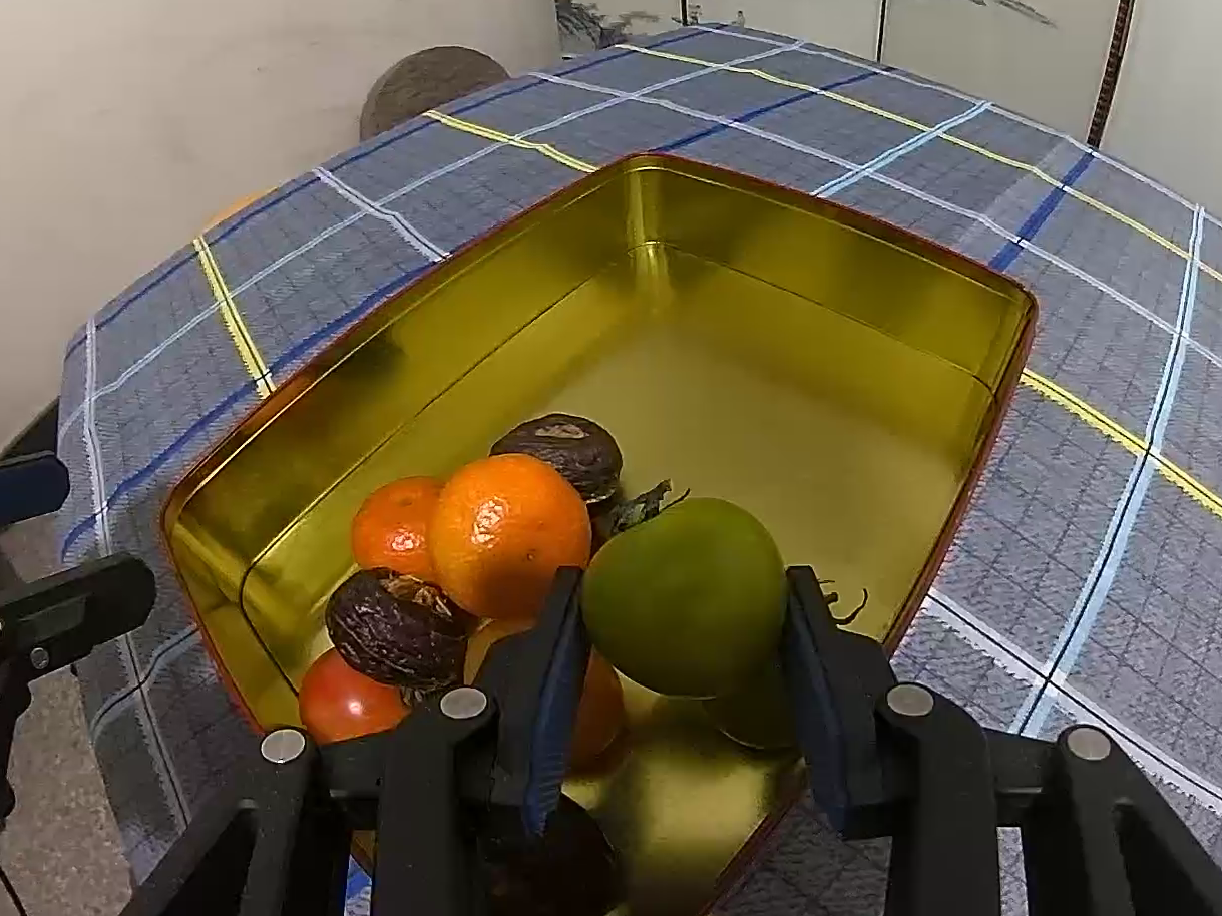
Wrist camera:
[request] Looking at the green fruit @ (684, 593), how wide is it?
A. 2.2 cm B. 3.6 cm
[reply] B. 3.6 cm
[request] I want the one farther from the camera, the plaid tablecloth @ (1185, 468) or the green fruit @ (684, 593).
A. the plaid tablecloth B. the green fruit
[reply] A. the plaid tablecloth
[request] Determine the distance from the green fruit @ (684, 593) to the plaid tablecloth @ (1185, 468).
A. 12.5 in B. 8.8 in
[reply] B. 8.8 in
